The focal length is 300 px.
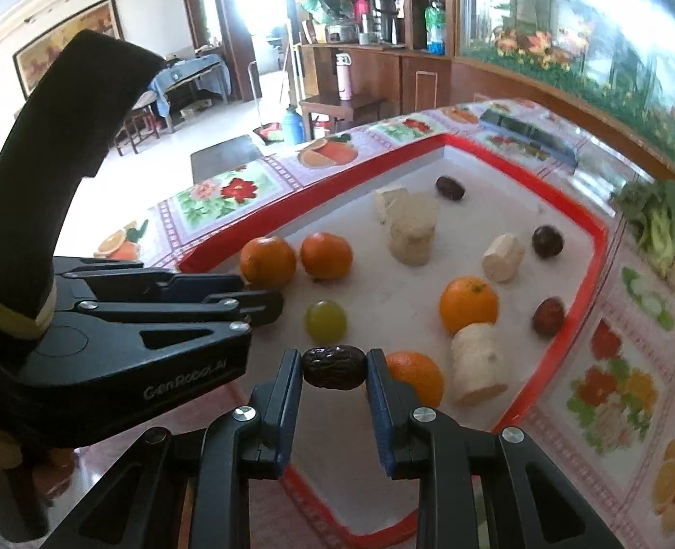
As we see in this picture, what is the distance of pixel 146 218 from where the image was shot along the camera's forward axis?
255 millimetres

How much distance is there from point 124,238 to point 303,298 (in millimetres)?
208

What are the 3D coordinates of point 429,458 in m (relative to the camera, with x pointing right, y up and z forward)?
(0.023, -0.045, 0.061)

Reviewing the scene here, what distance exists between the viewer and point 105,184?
83.34 inches

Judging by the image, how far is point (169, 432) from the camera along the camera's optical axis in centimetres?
6.5

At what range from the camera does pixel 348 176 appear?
241 mm

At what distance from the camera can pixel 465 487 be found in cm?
4.8

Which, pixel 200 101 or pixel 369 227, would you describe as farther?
pixel 200 101

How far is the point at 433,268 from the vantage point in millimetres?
197

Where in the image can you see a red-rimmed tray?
[595,249]

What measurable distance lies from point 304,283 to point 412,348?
0.081 m

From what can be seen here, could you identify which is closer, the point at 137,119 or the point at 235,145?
the point at 235,145

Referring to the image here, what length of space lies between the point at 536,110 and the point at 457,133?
0.308m

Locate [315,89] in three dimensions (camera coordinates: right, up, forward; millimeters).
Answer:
(-146, 1306, 1793)

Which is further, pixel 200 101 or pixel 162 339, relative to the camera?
pixel 200 101

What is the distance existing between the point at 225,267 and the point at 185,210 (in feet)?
0.329

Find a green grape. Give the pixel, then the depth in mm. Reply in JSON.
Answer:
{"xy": [326, 320], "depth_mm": 153}

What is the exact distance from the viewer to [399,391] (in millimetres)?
91

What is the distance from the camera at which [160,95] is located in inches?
92.84
